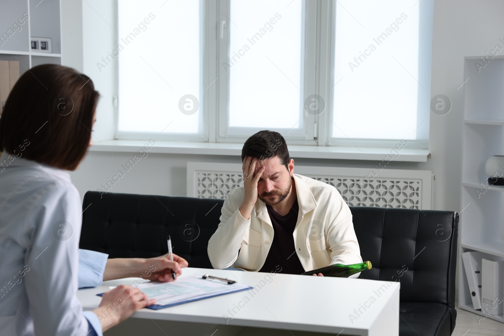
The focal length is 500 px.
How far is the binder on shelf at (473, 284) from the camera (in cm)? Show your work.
Opposite edges: (475, 251), (475, 309)
Physical size ≈ 36.1 cm
Apparent size = 309 - 251 = 58 px
Depth = focal length × physical size / apparent size = 500 × 36.1 / 58 = 311.2 cm
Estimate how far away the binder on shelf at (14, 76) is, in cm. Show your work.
Opposite edges: (9, 60), (10, 91)
Physical size ≈ 20.5 cm
Apparent size = √((10 - 9)² + (91 - 60)²) = 31 px
Depth = focal length × physical size / apparent size = 500 × 20.5 / 31 = 330.6 cm
